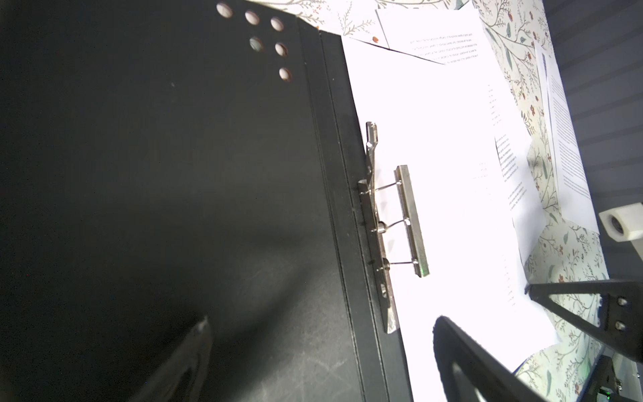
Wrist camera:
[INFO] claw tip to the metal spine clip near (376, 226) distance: 3 inches
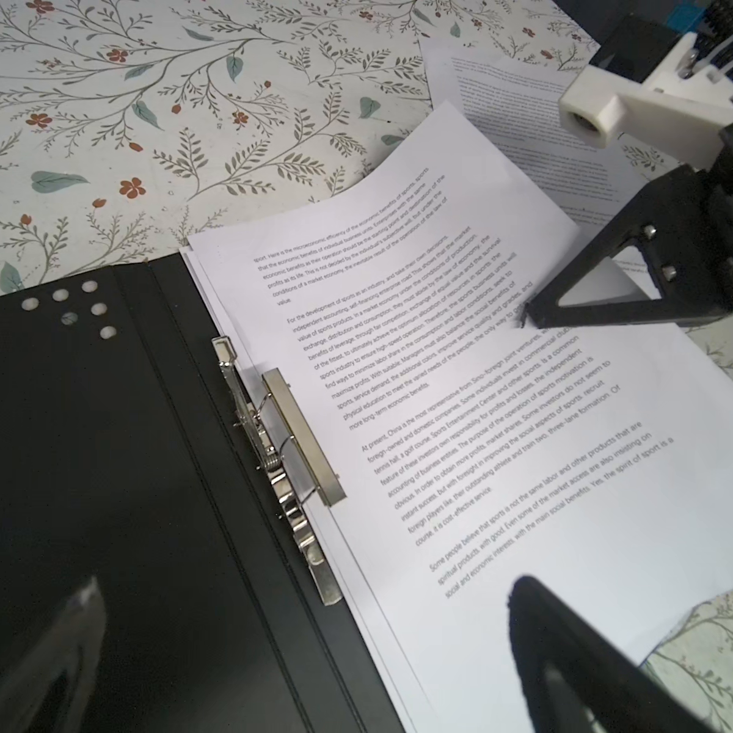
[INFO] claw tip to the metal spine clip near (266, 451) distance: 5 inches
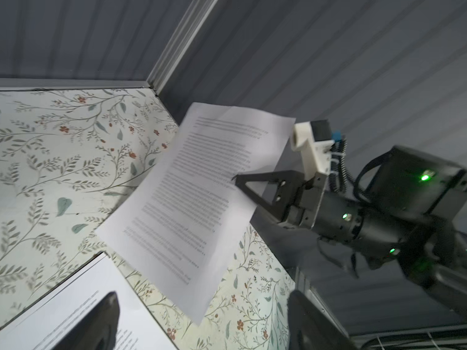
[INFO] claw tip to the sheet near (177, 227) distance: 9 inches
